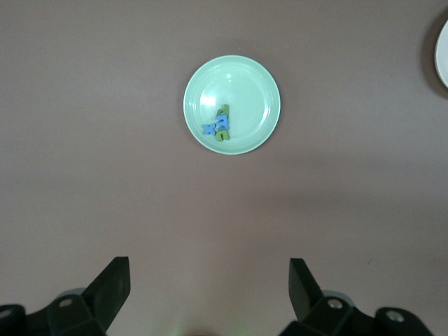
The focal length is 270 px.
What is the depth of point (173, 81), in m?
0.58
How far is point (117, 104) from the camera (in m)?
0.59
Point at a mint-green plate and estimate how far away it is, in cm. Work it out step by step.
Location: (234, 80)
Edge pixels: (232, 55), (232, 154)
Span in the image = 154 - 55 = 99 px
Real span ≈ 20.0 cm
Depth = focal length × real span / span in the image = 270 × 20.0 / 99 = 54.5 cm
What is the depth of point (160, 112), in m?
0.59
